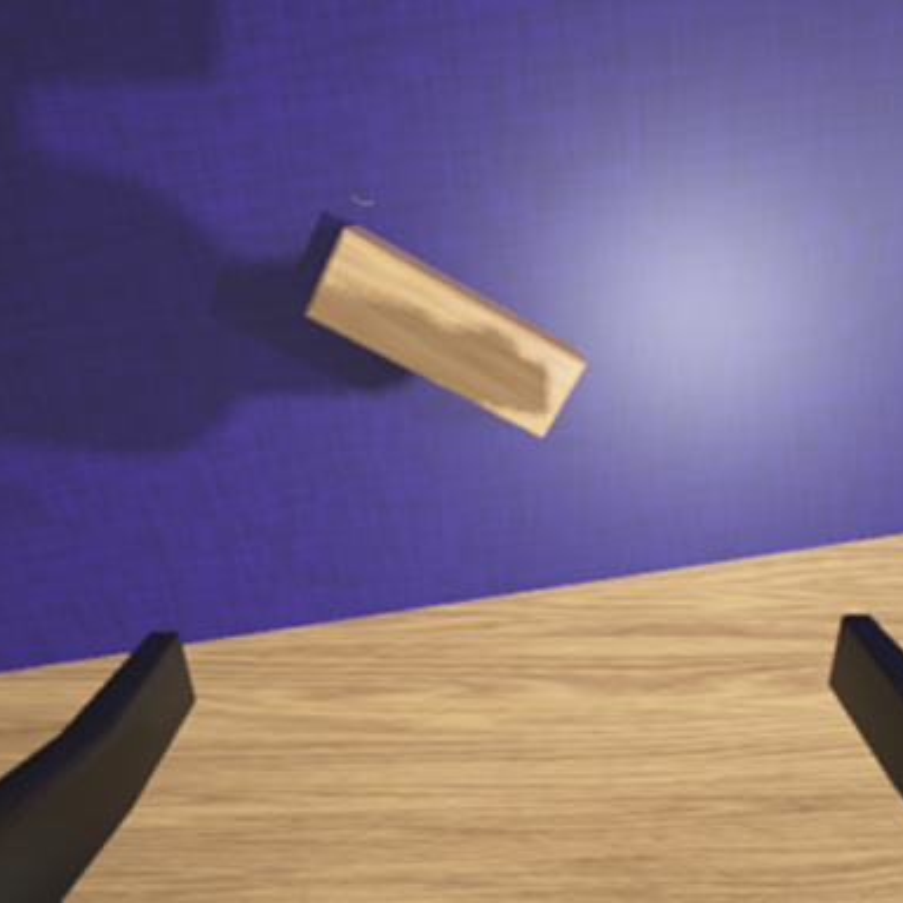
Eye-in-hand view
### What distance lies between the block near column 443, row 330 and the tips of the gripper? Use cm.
about 11.5 centimeters

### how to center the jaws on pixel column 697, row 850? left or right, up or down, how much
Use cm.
right: 8.8 centimeters, down: 22.2 centimeters

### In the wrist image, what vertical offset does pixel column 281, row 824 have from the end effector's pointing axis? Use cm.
down: 19.1 centimeters

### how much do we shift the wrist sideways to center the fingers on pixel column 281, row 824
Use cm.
left: 10.1 centimeters

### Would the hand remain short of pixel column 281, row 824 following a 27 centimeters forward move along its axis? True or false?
false

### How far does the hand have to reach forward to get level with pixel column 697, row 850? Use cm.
about 13.3 centimeters

